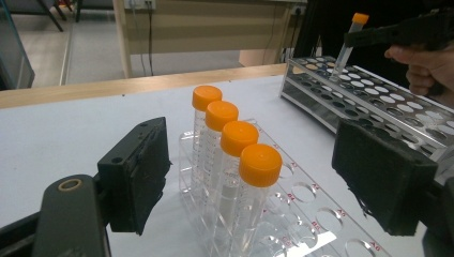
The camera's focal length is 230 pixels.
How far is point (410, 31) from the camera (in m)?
0.291
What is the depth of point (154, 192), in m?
0.082
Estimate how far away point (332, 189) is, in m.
0.265
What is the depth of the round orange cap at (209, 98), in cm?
15.6
